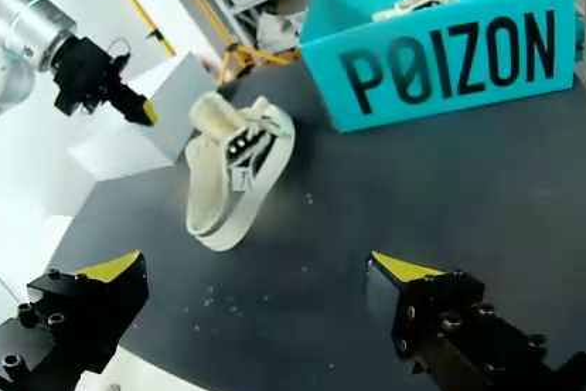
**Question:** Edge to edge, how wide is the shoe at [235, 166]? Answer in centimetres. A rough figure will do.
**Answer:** ~13 cm

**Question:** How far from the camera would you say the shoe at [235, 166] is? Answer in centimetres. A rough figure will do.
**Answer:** ~41 cm

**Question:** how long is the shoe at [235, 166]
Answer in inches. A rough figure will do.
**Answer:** ~8 in

